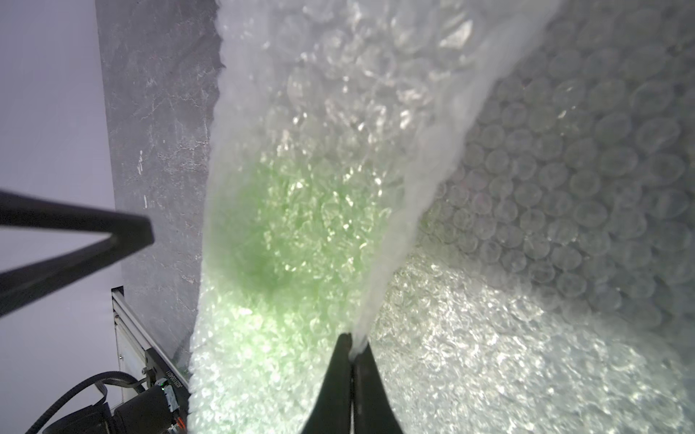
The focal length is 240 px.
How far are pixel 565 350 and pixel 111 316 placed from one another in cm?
78.5

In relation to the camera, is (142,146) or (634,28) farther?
(142,146)

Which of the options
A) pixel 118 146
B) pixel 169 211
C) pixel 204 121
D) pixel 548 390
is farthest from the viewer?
pixel 118 146

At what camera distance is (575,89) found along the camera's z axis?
95mm

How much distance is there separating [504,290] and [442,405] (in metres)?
0.076

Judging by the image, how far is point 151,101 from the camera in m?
0.316

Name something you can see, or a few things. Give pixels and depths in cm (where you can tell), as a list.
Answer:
- bubble wrap (564, 150): 9.9 cm
- green glow (286, 240)

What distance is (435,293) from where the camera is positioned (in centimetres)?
13.6

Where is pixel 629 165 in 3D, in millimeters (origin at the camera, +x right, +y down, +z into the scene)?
(104, -16, 90)

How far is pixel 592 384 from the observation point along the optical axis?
10.3 centimetres

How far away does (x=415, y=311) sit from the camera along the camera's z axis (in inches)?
5.65

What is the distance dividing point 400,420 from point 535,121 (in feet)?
0.580

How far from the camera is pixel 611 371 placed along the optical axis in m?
0.099

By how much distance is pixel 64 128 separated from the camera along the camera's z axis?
1.365 ft

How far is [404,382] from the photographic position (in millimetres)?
153

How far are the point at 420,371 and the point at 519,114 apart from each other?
0.454 feet

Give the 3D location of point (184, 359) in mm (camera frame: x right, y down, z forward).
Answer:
(-237, 199, 350)

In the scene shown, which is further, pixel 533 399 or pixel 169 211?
pixel 169 211
